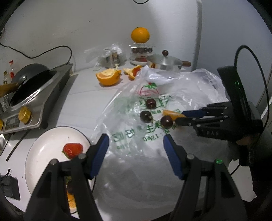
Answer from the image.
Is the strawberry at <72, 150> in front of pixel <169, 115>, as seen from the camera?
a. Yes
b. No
a
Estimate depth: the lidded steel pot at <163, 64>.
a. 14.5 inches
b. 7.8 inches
a
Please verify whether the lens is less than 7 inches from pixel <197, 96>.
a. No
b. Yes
a
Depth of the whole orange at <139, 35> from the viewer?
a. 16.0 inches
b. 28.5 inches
a
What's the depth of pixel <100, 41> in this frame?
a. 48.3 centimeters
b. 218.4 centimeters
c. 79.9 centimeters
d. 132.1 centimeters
a
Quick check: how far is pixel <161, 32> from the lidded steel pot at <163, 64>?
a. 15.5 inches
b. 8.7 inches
a
